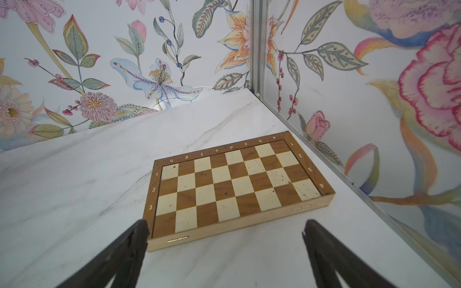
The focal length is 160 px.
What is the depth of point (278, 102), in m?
0.469
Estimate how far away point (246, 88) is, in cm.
50.9
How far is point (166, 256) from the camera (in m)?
0.195
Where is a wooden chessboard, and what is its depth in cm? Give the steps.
Location: (224, 188)
Edges: (145, 207), (314, 165)
Size in the image = sqrt((314 - 145)^2 + (207 - 165)^2) = 174 px
Physical size: about 24.0 cm
Depth = focal length * physical size / size in the image = 160 * 24.0 / 174 = 22.1 cm
